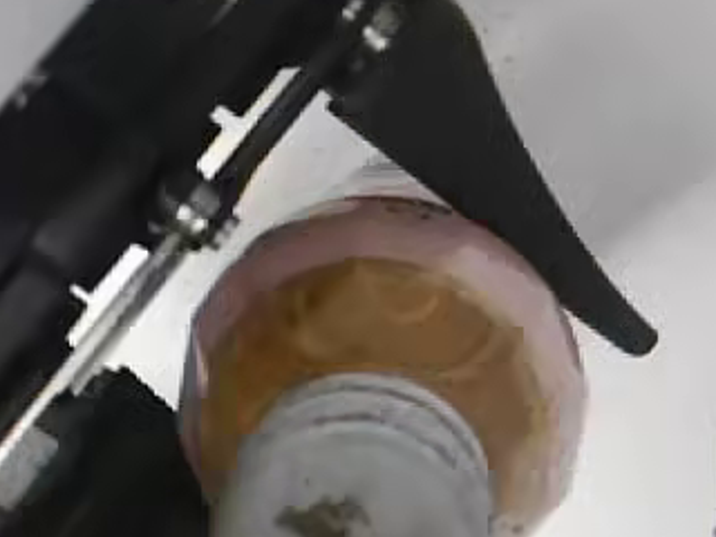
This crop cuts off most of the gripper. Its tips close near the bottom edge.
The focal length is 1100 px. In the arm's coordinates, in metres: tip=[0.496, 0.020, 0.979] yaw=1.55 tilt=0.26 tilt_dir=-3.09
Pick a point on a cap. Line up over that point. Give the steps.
Cap: at (352, 531)
Where the gripper would land: (447, 515)
Offset right in the image: about -0.010 m
Offset up in the image: about 0.002 m
Image right, in the arm's axes = (cos(yaw), sin(yaw)) = (cos(1.55), sin(1.55)) = (0.021, 1.000)
Image up, in the arm's axes = (-sin(yaw), cos(yaw)) = (-1.000, 0.021)
Move = offset right * image right + offset up * image up = -0.010 * (0.021, 1.000) + 0.002 * (-1.000, 0.021) = (-0.002, -0.010) m
Target = tip + move = (0.496, 0.020) + (-0.002, -0.010) = (0.494, 0.010) m
Length of the move = sqrt((-0.002)^2 + (-0.010)^2) = 0.010 m
Lined up before moving (within 0.02 m)? 0.010 < 0.02, so yes
